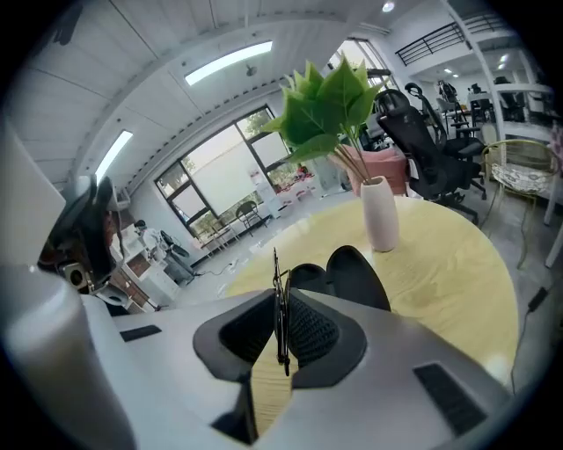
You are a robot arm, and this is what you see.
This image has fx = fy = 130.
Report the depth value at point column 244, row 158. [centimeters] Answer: It's about 303.0 centimeters away.
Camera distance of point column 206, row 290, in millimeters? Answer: The camera is 1953 millimeters from point column 206, row 290.
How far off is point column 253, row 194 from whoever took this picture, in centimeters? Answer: The camera is 334.6 centimeters from point column 253, row 194.
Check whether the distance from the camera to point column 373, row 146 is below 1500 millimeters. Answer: nope
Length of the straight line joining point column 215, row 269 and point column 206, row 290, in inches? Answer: Roughly 21.5 inches in a straight line.
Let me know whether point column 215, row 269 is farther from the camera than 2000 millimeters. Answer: yep
